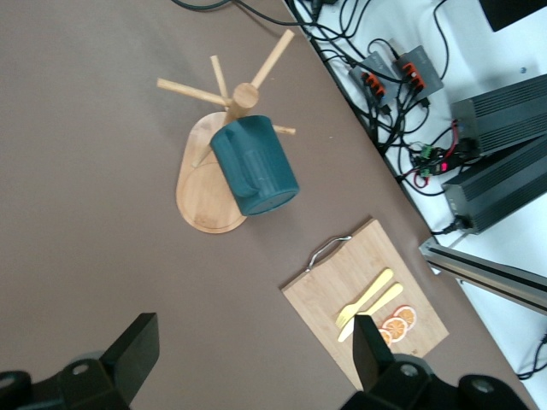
Tell me how far into the scene the surface at (322, 307) sits, measured from the camera. (Unit: cm)
About 66.1 centimeters from the camera.
Which object has the greater depth, the cup seen at (255, 164) or the surface at (26, 219)?
The surface at (26, 219) is further.
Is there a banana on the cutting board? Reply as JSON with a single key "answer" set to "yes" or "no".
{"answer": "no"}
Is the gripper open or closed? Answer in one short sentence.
The gripper is open.
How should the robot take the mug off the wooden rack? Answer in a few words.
Grip it gently and slide it off the peg.
